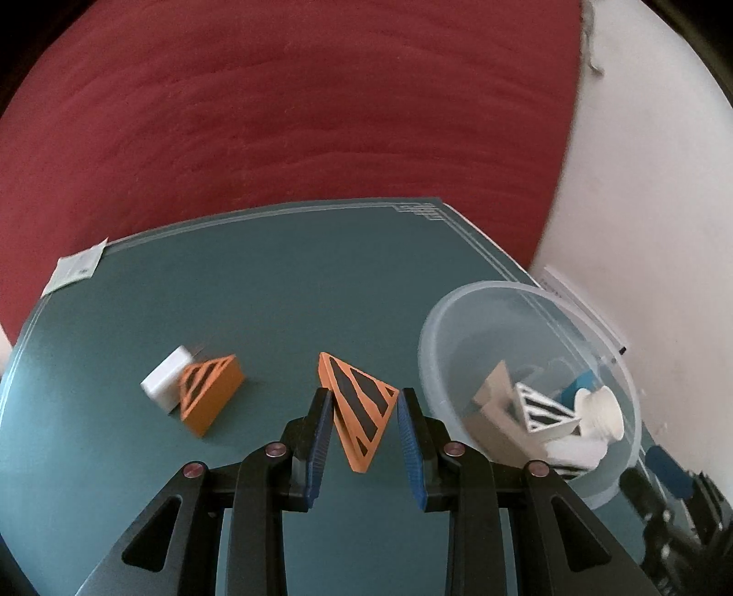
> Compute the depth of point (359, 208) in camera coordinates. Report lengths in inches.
Roughly 13.8 in from the viewpoint.
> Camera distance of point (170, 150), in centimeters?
Around 31.7 cm.
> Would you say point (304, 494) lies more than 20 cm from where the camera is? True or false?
False
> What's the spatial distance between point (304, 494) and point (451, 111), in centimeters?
About 62.8 cm.
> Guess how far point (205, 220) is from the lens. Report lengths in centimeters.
Approximately 32.3 cm.
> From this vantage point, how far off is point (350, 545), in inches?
Somewhere near 3.7 in.
